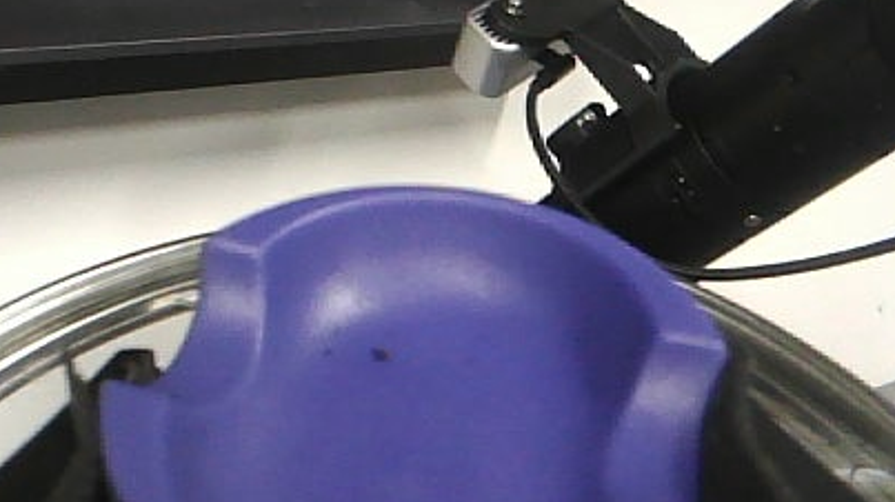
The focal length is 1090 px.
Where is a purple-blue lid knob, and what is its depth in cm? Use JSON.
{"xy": [411, 454], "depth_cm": 10.2}
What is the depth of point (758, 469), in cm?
9.2
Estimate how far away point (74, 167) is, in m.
0.525
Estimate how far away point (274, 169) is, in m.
0.578
